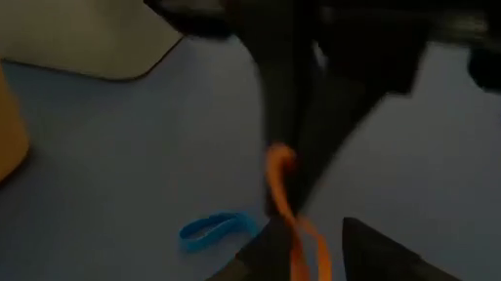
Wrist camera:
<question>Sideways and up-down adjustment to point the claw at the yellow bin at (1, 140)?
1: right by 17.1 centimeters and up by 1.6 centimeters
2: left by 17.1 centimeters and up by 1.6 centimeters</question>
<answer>2</answer>
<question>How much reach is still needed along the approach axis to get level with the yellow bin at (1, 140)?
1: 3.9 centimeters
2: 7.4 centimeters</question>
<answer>2</answer>
